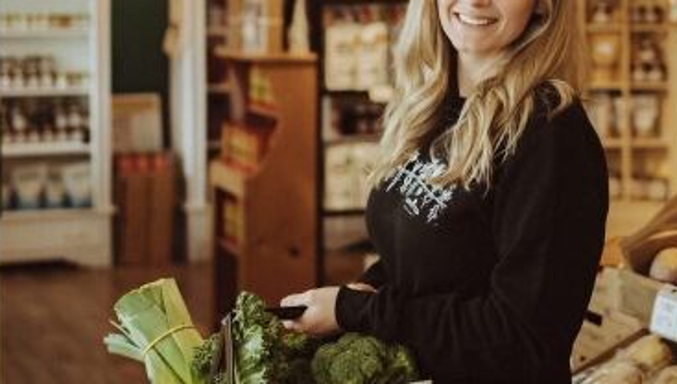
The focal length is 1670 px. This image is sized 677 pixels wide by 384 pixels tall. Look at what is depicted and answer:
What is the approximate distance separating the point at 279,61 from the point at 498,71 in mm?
5070

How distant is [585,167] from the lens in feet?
7.32

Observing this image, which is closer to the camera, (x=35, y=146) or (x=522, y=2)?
(x=522, y=2)

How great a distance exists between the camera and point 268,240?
759 cm

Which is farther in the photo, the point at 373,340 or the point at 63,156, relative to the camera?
the point at 63,156

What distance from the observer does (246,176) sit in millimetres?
7537

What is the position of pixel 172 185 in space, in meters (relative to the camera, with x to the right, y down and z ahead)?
(-1.04, -0.04, 10.54)

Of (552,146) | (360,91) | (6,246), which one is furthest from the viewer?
(6,246)

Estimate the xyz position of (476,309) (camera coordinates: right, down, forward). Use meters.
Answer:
(0.19, 0.16, 2.25)

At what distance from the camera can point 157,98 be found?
1086 centimetres

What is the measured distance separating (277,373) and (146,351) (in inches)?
9.1

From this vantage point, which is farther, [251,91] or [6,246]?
[6,246]

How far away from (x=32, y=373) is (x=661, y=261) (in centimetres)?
448

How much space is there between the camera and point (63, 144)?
1040cm

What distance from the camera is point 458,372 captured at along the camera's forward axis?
2275 millimetres

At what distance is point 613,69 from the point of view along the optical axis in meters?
8.48

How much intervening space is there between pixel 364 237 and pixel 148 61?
6.08ft

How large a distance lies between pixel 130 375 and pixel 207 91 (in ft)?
11.8

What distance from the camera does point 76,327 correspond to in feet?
27.7

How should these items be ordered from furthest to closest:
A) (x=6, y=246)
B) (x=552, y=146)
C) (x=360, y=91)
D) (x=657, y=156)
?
(x=6, y=246) → (x=657, y=156) → (x=360, y=91) → (x=552, y=146)

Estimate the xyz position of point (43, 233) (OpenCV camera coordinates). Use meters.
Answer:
(-1.80, 0.25, 10.31)

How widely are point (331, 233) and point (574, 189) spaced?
8.65m

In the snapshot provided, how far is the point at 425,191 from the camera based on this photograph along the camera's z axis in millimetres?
2330
